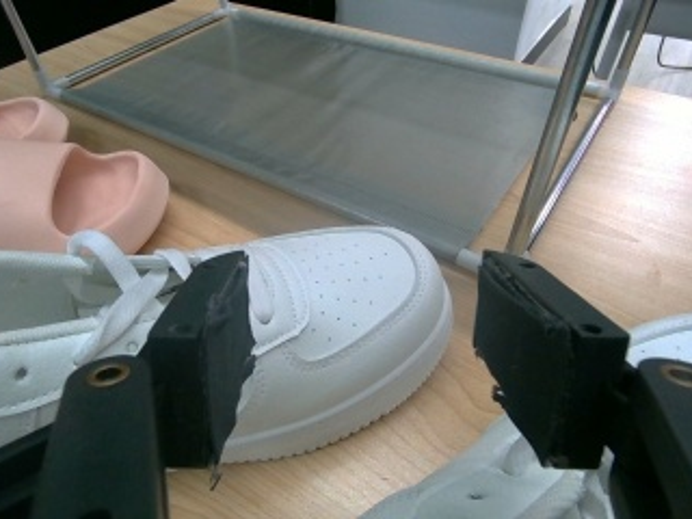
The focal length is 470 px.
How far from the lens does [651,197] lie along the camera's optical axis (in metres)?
0.331

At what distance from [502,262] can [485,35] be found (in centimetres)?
183.2

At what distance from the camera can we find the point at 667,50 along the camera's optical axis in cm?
196.4

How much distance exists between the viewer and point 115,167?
31.6 cm

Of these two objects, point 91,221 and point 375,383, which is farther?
point 91,221

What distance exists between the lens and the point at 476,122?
1.310 feet

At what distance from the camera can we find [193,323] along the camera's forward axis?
0.073m

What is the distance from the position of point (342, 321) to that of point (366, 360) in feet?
0.063

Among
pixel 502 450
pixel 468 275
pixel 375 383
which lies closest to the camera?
pixel 502 450

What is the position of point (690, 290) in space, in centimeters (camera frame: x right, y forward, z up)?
(19.5, 27.5, -1.8)

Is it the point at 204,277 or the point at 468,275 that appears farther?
the point at 468,275

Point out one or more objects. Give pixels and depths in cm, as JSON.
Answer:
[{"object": "white sneaker", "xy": [331, 301], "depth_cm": 19.4}, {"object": "two-level metal shoe rack", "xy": [559, 120], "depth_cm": 20.2}]

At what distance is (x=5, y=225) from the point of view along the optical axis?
25.0cm

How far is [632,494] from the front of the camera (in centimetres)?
6.6

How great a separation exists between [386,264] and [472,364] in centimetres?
7.5

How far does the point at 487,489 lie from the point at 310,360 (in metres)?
0.090

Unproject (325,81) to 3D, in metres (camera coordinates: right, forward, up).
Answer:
(-0.021, 0.461, 0.176)

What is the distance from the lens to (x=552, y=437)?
0.076 m
